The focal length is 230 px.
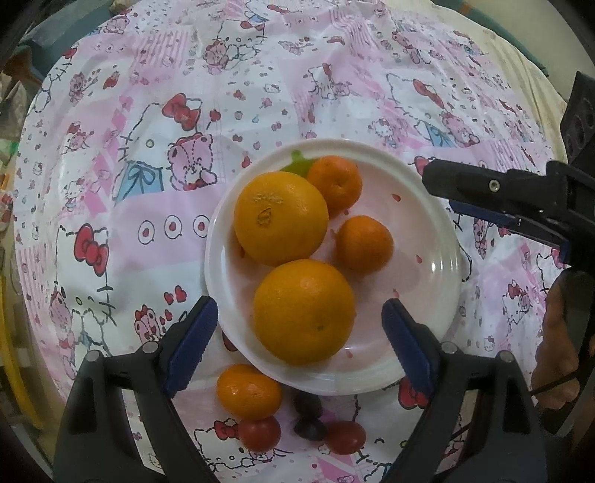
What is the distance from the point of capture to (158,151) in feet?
0.548

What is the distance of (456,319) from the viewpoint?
0.159m

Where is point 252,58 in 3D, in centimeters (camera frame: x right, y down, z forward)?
(-5.7, -22.2, 21.5)

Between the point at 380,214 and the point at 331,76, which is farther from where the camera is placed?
the point at 331,76

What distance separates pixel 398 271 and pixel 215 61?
1.104 ft

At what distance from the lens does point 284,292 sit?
0.376 feet

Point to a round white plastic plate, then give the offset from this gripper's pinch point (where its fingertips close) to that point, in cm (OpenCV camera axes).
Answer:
(439, 237), offset (12.2, -3.5, 4.2)

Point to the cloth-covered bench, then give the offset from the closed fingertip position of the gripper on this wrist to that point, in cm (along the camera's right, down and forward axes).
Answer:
(148, 185), offset (-12.2, -7.8, 2.4)

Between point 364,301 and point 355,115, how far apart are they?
186 millimetres

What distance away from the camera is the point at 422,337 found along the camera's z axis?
0.247 feet

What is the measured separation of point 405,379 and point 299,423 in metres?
0.093

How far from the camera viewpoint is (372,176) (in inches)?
7.55

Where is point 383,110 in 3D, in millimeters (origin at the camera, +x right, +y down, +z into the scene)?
(98, -148, 223)

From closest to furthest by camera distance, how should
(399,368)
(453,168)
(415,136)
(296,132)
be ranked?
(453,168) → (399,368) → (296,132) → (415,136)

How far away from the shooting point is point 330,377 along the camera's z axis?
131 mm

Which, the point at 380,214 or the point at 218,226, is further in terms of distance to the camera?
the point at 380,214

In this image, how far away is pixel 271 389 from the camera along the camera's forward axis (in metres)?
0.117

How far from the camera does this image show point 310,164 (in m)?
0.183

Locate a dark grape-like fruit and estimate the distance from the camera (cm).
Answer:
(308, 415), 12.7 cm

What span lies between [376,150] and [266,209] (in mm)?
120
